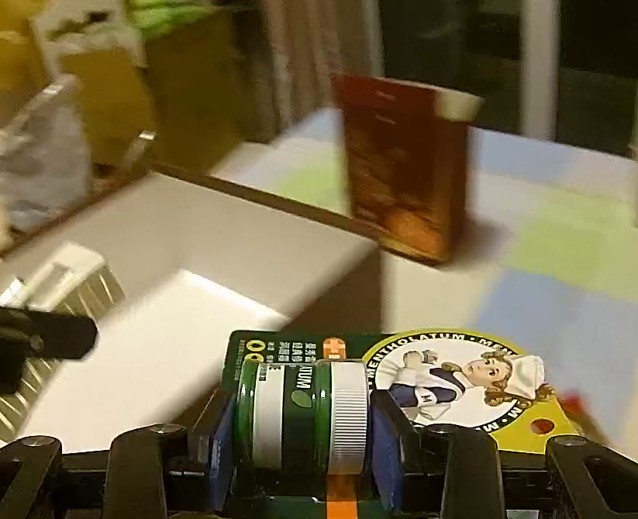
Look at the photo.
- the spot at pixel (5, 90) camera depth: 145.2 cm
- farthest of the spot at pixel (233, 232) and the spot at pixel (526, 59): The spot at pixel (526, 59)
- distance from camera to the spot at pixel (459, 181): 50.2 cm
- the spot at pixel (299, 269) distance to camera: 45.3 cm
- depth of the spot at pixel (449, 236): 51.6 cm
